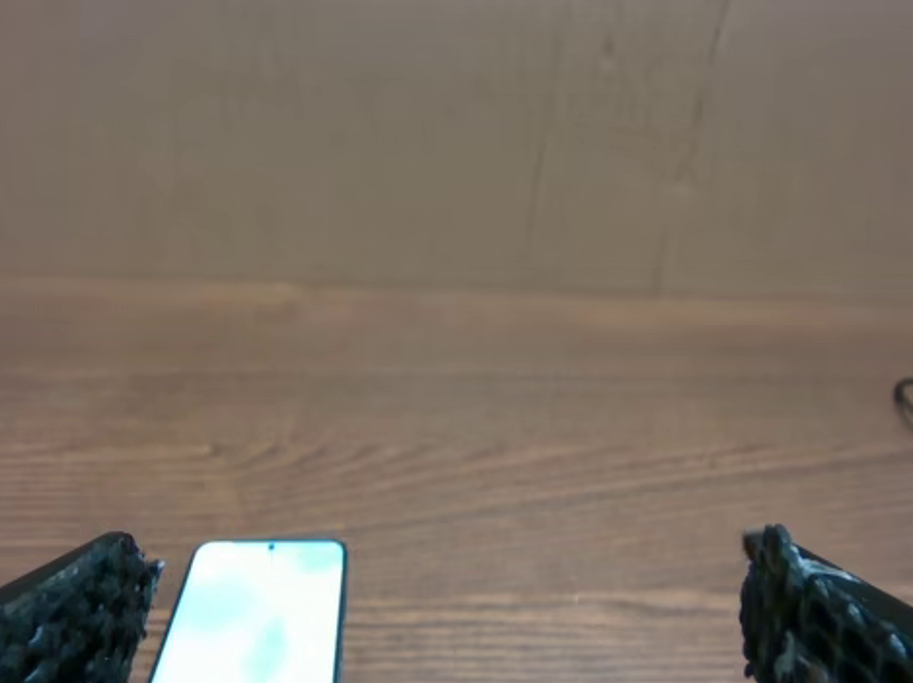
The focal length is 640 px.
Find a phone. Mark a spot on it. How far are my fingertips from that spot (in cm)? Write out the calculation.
Where the fingertips would meet: at (449, 569), depth ≈ 9.5 cm
Phone: at (252, 639), depth ≈ 27.3 cm
Forward = object depth - fingertip depth = 27.3 - 9.5 = 17.8 cm
Right of the fingertips ≈ -8.7 cm
Down from the fingertips ≈ 9.4 cm
Distance = √(forward² + right² + down²) = √(17.8² + (-8.7)² + 9.4²) = 21.9 cm
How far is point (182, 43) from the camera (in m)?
0.52
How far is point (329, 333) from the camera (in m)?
0.53
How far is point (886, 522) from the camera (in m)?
0.38
